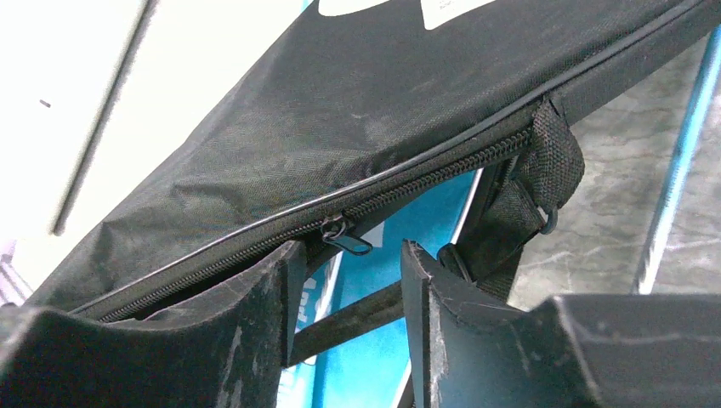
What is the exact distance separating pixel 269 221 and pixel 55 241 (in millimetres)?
561

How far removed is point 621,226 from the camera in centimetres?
18.3

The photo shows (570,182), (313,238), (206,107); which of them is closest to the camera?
(570,182)

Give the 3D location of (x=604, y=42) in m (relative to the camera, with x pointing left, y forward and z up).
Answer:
(-0.078, 0.120, 0.052)

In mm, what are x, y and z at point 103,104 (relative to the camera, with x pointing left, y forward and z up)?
(361, 500, 134)

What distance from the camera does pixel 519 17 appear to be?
0.14 meters

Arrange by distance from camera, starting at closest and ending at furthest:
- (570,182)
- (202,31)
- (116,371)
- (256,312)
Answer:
(116,371) → (256,312) → (570,182) → (202,31)

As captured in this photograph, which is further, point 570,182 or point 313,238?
point 313,238

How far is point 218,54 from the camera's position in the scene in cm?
39.0

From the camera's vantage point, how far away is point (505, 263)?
0.20 m

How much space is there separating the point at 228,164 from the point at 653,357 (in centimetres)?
15.4

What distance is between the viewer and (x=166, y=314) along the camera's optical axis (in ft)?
0.24

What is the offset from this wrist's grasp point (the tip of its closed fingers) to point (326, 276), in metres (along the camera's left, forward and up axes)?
(0.021, 0.094, -0.030)

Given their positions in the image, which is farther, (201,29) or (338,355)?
(201,29)

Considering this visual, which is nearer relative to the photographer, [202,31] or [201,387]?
[201,387]

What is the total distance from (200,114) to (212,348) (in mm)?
375

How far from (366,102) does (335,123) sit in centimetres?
1.5

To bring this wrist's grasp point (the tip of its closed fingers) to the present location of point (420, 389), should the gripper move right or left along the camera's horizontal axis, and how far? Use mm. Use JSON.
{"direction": "right", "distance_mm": 21}

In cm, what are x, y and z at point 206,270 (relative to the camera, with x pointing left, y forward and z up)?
(6.5, 14.9, -2.8)

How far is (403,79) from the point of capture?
0.14 metres

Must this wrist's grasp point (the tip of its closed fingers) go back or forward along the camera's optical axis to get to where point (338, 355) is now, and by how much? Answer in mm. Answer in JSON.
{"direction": "forward", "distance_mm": 86}

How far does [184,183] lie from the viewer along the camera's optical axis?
0.16m

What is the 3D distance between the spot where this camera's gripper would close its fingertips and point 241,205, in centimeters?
4.9

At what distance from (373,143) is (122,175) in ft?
1.44

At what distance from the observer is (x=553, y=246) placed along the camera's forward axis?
7.77 inches

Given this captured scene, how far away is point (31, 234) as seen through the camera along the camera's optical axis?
0.54m

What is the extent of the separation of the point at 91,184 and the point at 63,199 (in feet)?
0.24
